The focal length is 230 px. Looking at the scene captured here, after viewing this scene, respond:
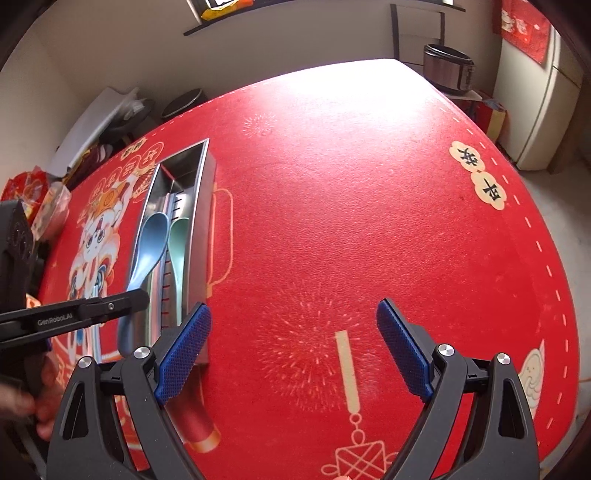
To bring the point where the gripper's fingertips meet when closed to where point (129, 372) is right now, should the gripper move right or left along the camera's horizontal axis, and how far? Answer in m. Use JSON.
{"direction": "left", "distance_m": 0.058}

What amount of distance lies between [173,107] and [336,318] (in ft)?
3.94

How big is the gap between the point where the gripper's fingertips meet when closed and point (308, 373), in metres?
0.08

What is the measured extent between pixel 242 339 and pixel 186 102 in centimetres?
110.9

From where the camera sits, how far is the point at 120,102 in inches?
28.68

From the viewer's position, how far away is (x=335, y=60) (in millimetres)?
896

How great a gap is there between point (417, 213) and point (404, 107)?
20.8 cm

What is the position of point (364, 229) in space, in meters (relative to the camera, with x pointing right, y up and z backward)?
(0.068, 0.015, -0.208)

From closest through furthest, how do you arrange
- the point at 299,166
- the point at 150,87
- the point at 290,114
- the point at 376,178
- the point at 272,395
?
the point at 272,395 → the point at 376,178 → the point at 299,166 → the point at 290,114 → the point at 150,87

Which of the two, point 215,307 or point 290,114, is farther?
point 290,114

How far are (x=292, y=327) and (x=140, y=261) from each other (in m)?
0.16

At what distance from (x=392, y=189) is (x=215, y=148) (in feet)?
0.88

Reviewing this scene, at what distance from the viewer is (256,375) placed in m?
0.17

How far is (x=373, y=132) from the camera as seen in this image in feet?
0.87

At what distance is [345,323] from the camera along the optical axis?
17.5 cm

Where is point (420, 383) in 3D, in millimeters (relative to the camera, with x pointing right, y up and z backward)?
(46, -49, -61)

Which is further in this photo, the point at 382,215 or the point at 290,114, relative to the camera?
the point at 290,114

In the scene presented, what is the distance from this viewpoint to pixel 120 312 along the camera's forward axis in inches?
5.38

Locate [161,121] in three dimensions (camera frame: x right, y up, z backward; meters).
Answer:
(-0.740, 0.705, -1.007)

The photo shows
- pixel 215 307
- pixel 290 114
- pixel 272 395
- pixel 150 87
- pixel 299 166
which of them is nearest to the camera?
pixel 272 395

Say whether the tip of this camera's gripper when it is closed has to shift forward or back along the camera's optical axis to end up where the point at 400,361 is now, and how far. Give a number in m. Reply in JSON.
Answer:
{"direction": "back", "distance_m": 0.048}

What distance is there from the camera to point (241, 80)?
95.0 cm

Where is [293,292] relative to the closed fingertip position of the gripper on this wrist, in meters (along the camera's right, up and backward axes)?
(0.001, -0.005, -0.068)

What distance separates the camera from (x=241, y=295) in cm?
20.8

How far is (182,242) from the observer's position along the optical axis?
0.23 metres

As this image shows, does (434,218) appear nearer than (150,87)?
Yes

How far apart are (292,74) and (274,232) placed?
41.2 centimetres
